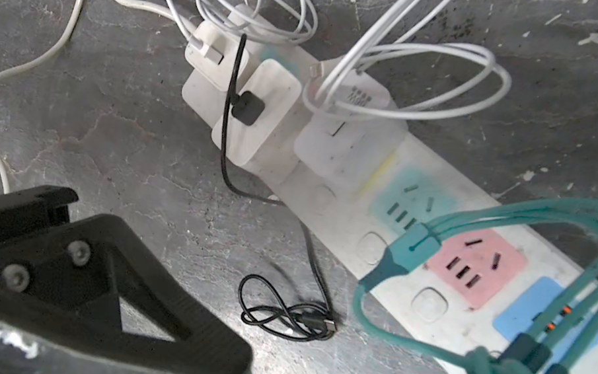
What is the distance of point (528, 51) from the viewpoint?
0.294m

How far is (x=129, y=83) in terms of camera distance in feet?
1.335

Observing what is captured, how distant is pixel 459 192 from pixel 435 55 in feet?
0.303

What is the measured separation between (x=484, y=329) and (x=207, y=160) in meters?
0.223

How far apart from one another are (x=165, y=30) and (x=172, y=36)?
0.033 ft

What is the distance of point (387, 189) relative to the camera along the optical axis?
27.8 cm

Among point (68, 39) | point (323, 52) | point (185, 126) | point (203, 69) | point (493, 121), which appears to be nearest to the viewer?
point (203, 69)

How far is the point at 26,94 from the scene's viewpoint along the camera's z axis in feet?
1.536

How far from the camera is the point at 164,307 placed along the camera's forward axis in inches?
4.22

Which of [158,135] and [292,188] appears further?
[158,135]

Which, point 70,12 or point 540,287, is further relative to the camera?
point 70,12

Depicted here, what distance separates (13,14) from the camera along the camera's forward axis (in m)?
0.495

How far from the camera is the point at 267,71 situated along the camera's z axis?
0.832ft

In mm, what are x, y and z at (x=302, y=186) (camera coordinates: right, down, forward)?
(-1, 1, 295)

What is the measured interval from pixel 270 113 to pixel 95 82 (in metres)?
0.265

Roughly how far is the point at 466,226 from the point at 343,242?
0.215ft

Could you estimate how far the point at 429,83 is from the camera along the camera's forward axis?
31.0 cm

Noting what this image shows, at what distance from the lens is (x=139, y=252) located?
0.125 m

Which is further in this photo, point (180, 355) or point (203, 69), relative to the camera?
point (203, 69)

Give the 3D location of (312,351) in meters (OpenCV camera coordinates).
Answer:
(0.007, 0.107, 0.307)

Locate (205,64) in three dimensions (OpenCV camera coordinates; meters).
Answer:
(-0.059, -0.068, 0.268)

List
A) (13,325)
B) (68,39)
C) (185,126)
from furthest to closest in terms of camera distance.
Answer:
1. (68,39)
2. (185,126)
3. (13,325)

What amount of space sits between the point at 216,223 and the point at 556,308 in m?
0.221
